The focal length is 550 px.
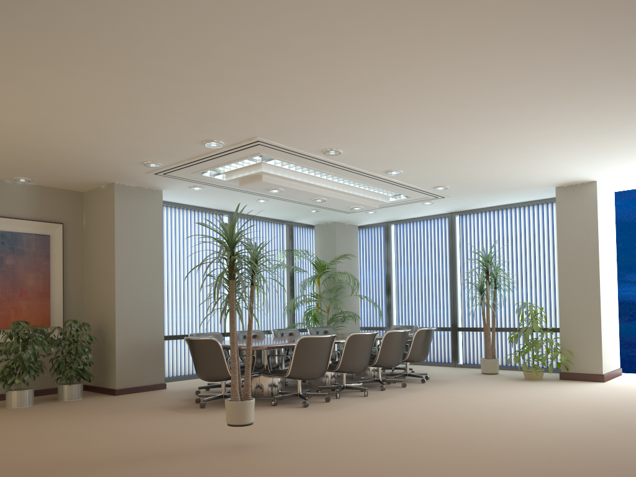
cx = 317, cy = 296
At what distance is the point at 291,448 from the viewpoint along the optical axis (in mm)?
4553

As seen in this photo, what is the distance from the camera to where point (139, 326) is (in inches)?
317

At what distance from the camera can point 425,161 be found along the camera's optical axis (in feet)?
23.1

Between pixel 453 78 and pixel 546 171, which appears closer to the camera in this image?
pixel 453 78

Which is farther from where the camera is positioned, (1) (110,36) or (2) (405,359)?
(2) (405,359)

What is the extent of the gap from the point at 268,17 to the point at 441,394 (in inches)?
207

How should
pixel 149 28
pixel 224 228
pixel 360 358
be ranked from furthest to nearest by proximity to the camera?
pixel 360 358, pixel 224 228, pixel 149 28

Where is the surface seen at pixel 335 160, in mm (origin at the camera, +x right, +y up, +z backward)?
(216, 1722, -6923)

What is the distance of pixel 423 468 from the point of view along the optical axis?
12.8ft

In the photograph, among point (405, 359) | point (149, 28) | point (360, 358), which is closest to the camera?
point (149, 28)

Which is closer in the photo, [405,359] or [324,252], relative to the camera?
[405,359]

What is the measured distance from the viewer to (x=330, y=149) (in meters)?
6.43

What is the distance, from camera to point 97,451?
4.59 m

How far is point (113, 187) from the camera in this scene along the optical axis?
25.7 ft

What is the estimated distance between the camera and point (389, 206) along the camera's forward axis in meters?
9.97

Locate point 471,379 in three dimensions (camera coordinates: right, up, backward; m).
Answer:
(2.47, -1.33, -8.78)

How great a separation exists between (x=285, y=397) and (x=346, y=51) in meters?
4.12

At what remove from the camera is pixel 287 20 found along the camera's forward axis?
3.58 m

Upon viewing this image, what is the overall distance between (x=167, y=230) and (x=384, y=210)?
13.2 ft

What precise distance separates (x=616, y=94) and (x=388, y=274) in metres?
7.06

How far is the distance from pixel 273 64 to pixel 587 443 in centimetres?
397

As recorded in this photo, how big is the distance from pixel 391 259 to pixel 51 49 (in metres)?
8.64

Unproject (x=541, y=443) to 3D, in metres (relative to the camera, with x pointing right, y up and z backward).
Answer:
(1.86, -1.23, -4.57)
